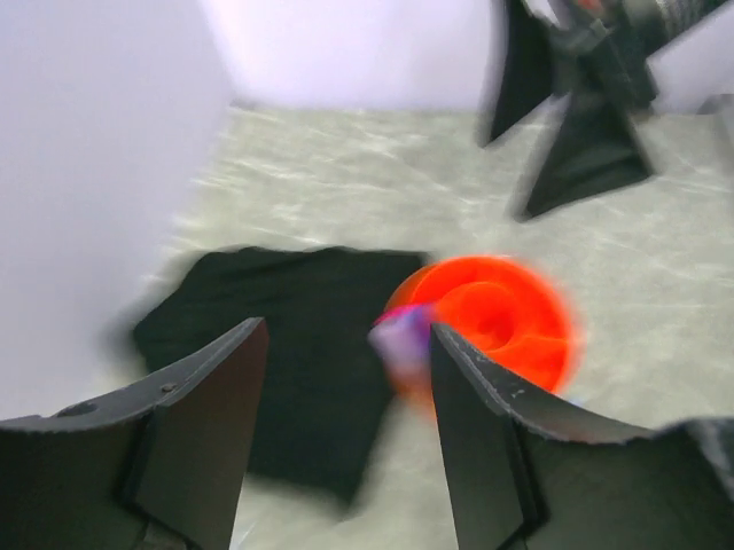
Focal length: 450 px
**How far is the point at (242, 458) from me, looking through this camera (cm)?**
12.3cm

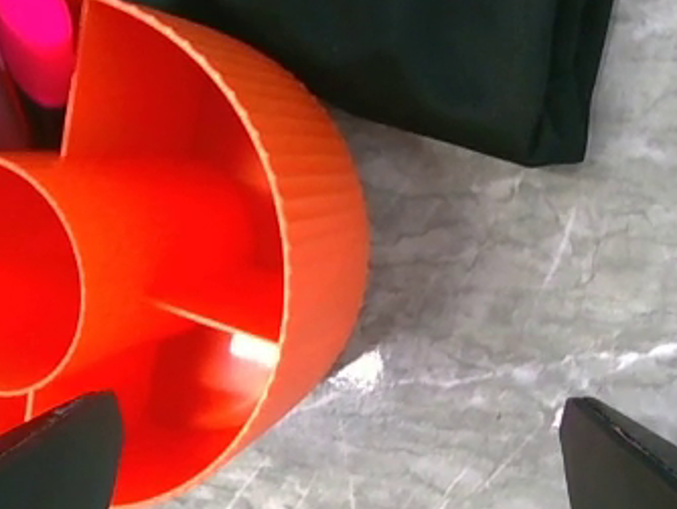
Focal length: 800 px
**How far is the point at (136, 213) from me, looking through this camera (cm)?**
21.9cm

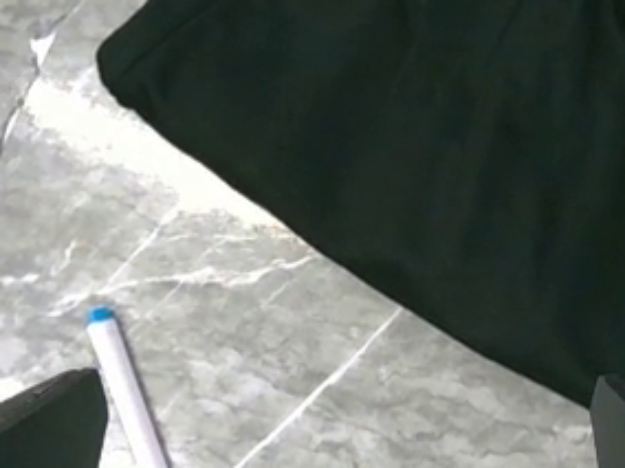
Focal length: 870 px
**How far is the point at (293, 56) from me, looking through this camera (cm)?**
38.4cm

